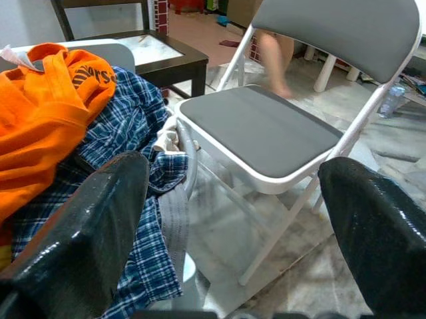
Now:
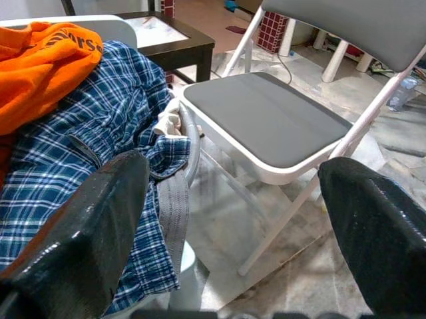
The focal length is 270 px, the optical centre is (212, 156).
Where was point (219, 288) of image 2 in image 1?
[220, 298]
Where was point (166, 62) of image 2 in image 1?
[162, 78]
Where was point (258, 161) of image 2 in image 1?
[254, 172]
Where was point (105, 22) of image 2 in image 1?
[105, 46]
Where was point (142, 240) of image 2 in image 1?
[146, 250]
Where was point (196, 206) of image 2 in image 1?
[195, 217]
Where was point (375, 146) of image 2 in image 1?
[368, 153]
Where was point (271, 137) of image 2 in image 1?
[265, 148]
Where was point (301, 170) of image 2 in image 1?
[296, 179]
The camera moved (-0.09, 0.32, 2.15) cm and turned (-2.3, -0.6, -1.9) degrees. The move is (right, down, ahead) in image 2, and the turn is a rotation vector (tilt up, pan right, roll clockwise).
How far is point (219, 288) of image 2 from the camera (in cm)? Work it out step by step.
In image 1: (220, 298)
Lens distortion: small
With the camera's turn undone = (220, 298) rotated by (2.3, 0.6, 1.9) degrees = (218, 285)
Disparity in y = 285 - 288 = -3 px, too small to triangulate
Depth ≈ 79.9 cm
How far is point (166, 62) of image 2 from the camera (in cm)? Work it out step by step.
In image 1: (162, 78)
Lens distortion: small
With the camera's turn undone = (162, 78) rotated by (2.3, 0.6, 1.9) degrees = (167, 65)
Disparity in y = 65 - 62 = 3 px, too small to triangulate
Depth ≈ 87.4 cm
